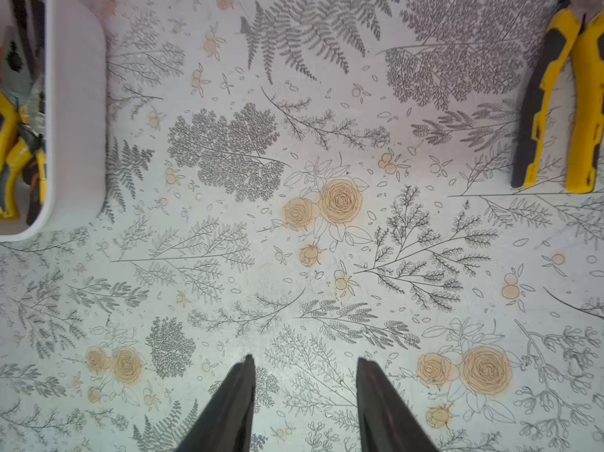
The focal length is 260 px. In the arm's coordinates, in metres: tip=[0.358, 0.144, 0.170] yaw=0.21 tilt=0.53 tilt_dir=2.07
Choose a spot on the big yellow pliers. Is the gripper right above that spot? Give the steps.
Big yellow pliers: pixel (578, 28)
Going straight down, the gripper lands at: (331, 294)
Error right in the picture: about 0.186 m
Error up in the picture: about 0.196 m
Picture right, in the arm's axes = (cos(yaw), sin(yaw)) = (cos(0.21), sin(0.21)) = (0.978, 0.208)
Picture up, in the arm's axes = (-sin(yaw), cos(yaw)) = (-0.208, 0.978)
Move = error right * picture right + error up * picture up = 0.186 * (0.978, 0.208) + 0.196 * (-0.208, 0.978) = (0.141, 0.230) m
Target = tip + move = (0.358, 0.144) + (0.141, 0.230) = (0.499, 0.374) m
Length of the move = sqrt(0.141^2 + 0.230^2) = 0.270 m
Lined up (within 0.02 m)? 0.270 >= 0.02, so no
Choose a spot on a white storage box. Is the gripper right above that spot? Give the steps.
White storage box: pixel (74, 34)
Going straight down, the gripper lands at: (331, 294)
Error right in the picture: about -0.242 m
Error up in the picture: about 0.231 m
Picture right, in the arm's axes = (cos(yaw), sin(yaw)) = (cos(0.21), sin(0.21)) = (0.978, 0.208)
Picture up, in the arm's axes = (-sin(yaw), cos(yaw)) = (-0.208, 0.978)
Move = error right * picture right + error up * picture up = -0.242 * (0.978, 0.208) + 0.231 * (-0.208, 0.978) = (-0.285, 0.176) m
Target = tip + move = (0.358, 0.144) + (-0.285, 0.176) = (0.073, 0.320) m
Length of the move = sqrt((-0.285)^2 + 0.176^2) = 0.335 m
Lined up (within 0.02 m)? 0.335 >= 0.02, so no
